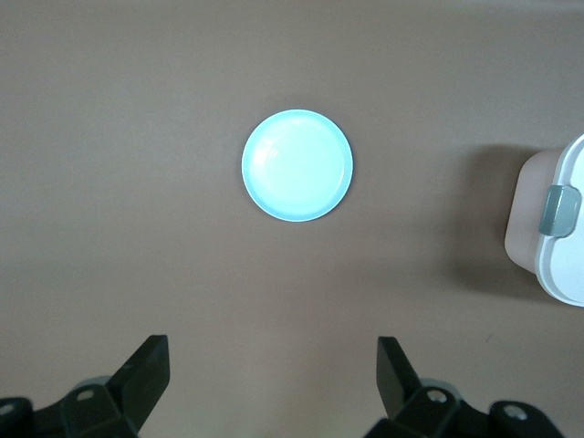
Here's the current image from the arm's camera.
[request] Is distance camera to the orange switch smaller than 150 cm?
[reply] I can't find the orange switch in this picture.
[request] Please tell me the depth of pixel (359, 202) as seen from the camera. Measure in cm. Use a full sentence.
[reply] From the viewpoint of this photo, pixel (359, 202) is 61.2 cm away.
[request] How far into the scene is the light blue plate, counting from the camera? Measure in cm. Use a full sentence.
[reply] From the viewpoint of this photo, the light blue plate is 60.3 cm away.
